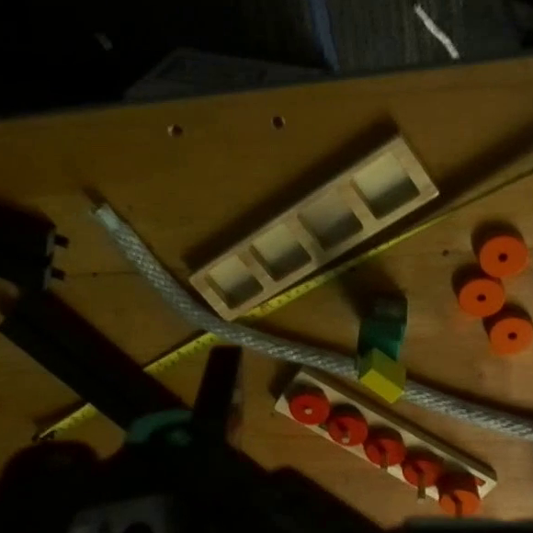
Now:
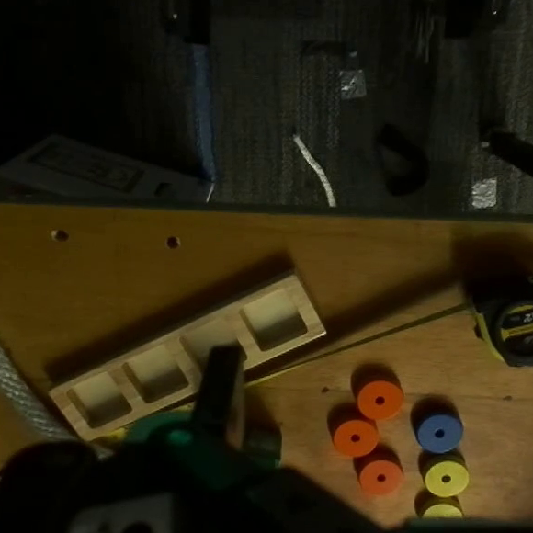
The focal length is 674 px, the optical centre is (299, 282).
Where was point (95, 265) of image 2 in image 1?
[209, 155]
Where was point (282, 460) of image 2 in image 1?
[408, 326]
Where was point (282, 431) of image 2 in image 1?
[407, 297]
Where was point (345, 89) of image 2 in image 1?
out of view
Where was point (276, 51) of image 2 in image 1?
out of view
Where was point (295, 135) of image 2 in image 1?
[416, 5]
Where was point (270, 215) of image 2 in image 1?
[368, 79]
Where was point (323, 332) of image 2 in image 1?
[435, 193]
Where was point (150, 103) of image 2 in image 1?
out of view
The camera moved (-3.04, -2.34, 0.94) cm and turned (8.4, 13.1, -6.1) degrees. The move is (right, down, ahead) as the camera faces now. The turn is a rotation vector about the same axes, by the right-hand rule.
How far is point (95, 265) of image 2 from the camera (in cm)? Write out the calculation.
In image 1: (209, 155)
Lens distortion: small
Without the rotation = (209, 155) rotated by (-8.4, -13.1, 6.1) degrees = (57, 234)
Parallax in x = 57 − 95 = -38 px
Pixels from centre = 57 − 299 = -242 px
Depth = (focal length × move right − pixels from centre × move ahead) / parallax = (674 × (-3.04) − (-242) × 0.94) / (-38) = (-2048.96 − (-227.48)) / (-38) = -1821.48 / (-38) = 47.9 cm
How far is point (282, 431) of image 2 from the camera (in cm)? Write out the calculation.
In image 1: (407, 297)
Lens distortion: small
Without the rotation = (407, 297) rotated by (-8.4, -13.1, 6.1) degrees = (245, 400)
Parallax in x = 245 − 282 = -37 px
Pixels from centre = 245 − 299 = -54 px
Depth = (focal length × move right − pixels from centre × move ahead) / parallax = (674 × (-3.04) − (-54) × 0.94) / (-37) = (-2048.96 − (-50.76)) / (-37) = -1998.2 / (-37) = 54.0 cm
